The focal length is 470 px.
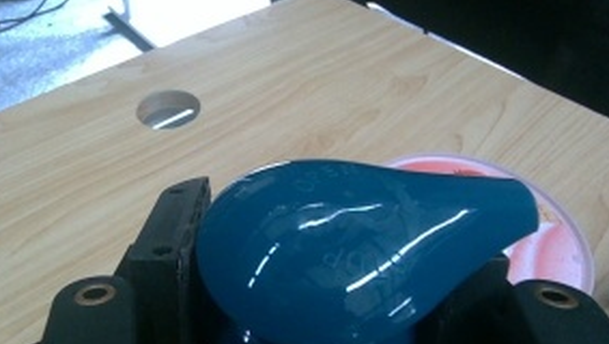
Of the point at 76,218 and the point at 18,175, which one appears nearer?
the point at 76,218

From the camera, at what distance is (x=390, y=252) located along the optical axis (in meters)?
0.070

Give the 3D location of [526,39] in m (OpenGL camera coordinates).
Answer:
(0.541, 0.324, -1.238)

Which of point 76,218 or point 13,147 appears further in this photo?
point 13,147

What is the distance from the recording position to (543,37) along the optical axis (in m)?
1.210

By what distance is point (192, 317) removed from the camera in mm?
79

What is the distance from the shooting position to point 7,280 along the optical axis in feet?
0.785

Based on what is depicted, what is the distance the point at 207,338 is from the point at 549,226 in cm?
17.1

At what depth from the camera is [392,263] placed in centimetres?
6.9

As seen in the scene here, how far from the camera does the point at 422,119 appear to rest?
1.218 ft

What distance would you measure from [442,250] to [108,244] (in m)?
0.236

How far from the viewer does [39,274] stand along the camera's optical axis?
24.4 cm

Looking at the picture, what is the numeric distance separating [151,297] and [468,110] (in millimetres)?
351

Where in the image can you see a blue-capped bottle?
(336, 267)

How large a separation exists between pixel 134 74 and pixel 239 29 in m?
0.118

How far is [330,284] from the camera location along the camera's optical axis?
2.61 inches

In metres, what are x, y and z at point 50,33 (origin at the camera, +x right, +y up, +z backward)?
(-0.905, 0.496, -1.603)
